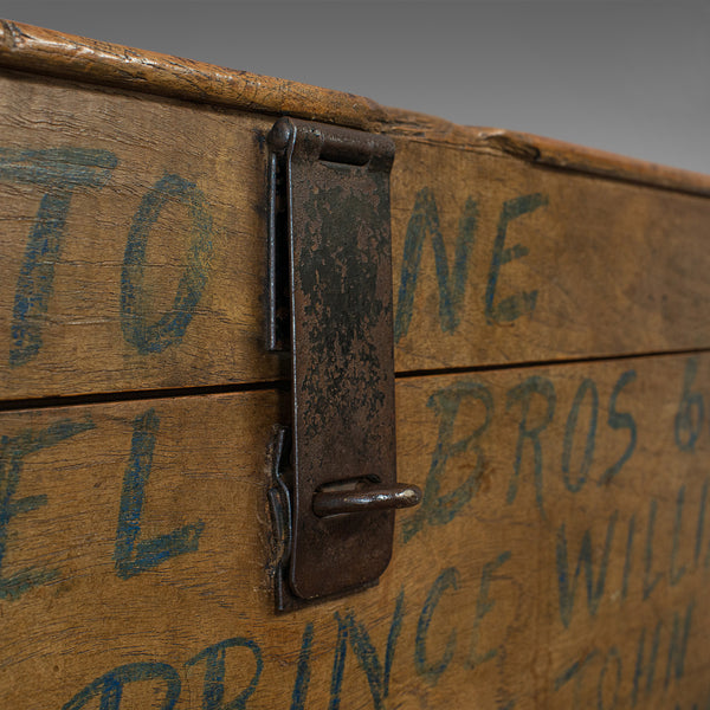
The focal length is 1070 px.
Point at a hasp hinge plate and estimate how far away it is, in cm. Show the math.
Position in the image: (334, 356)
Opposite edges: (327, 126), (334, 594)
Span in pixels = √((334 − 327)² + (594 − 126)²) = 468 px
Physical span ≈ 13.2 cm
Distance from the camera = focal length × physical span ÷ span in pixels = 1070 × 13.2 ÷ 468 = 30.2 cm
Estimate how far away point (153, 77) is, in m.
0.273
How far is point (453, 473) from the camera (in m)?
0.348
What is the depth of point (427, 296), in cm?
33.6
